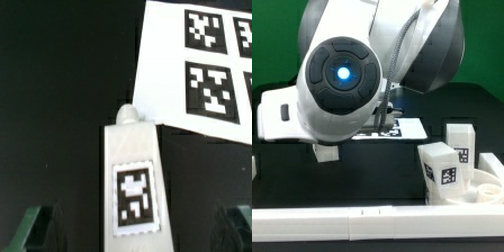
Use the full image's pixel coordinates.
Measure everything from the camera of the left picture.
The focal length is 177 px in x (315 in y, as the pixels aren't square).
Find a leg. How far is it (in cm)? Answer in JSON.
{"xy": [133, 152], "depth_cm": 11.2}
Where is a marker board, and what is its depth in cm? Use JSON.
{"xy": [169, 67], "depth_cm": 19.6}
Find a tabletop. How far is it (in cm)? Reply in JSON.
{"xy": [56, 101], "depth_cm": 18.1}
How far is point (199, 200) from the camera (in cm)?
13.7
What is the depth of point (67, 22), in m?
0.24
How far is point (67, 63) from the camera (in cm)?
20.4
